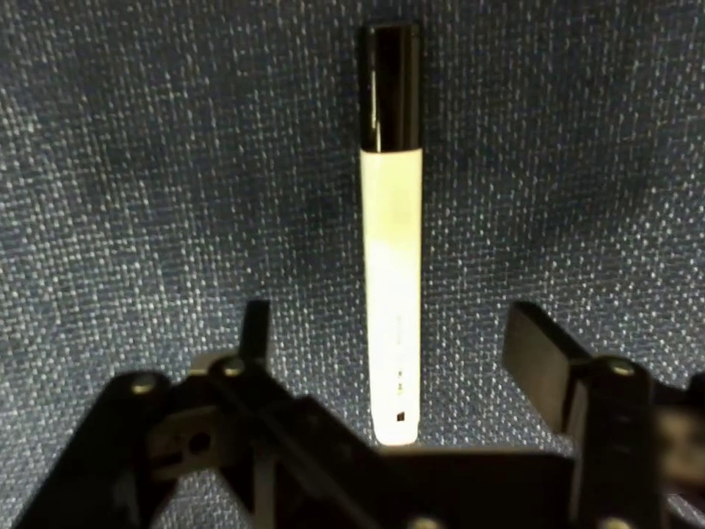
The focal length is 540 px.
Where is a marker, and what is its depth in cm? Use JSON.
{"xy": [389, 39], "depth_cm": 14.4}
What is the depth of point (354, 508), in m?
0.073
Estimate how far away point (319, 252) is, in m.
0.174
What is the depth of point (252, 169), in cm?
16.4
